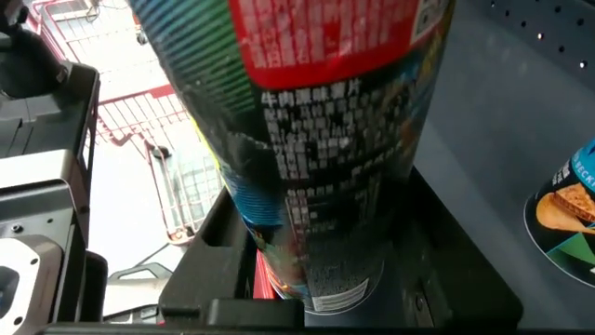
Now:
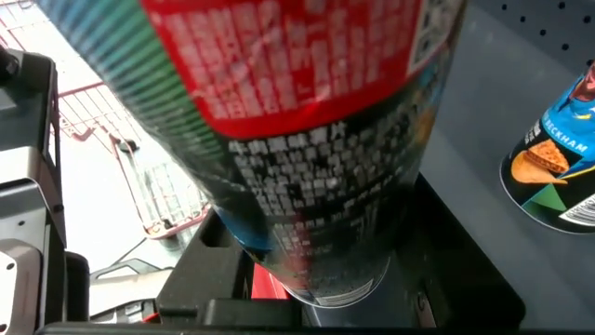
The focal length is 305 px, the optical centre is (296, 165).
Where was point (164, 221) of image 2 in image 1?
[187, 228]
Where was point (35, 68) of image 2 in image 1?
[81, 78]
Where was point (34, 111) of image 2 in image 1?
[75, 116]
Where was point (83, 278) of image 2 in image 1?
[100, 278]
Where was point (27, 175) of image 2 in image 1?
[60, 176]
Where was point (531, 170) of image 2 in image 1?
[558, 215]
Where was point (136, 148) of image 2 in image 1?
[168, 155]
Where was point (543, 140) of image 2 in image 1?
[572, 183]
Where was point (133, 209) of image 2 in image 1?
[159, 215]
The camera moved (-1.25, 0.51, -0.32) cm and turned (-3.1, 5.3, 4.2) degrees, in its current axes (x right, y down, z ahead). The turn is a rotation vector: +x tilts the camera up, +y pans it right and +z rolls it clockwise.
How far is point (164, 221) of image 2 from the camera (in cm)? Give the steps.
Same point in image 1: (187, 228)
Lens distortion: small
Without the rotation = (187, 228) rotated by (3.1, -5.3, -4.2) degrees = (160, 222)
Disparity in x = 160 - 164 = -4 px, too small to triangulate
Depth ≈ 108.9 cm
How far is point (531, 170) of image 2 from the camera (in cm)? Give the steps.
Same point in image 1: (558, 215)
Lens distortion: small
Without the rotation = (558, 215) rotated by (3.1, -5.3, -4.2) degrees = (513, 178)
Disparity in x = 513 - 531 = -18 px
Pixels from centre = 513 - 296 = 217 px
Depth = (focal length * move right - pixels from centre * move ahead) / disparity = (305 * (-1.25) - 217 * (-0.32)) / (-18) = (-381.25 - (-69.44)) / (-18) = -311.81 / (-18) = 17.3 cm
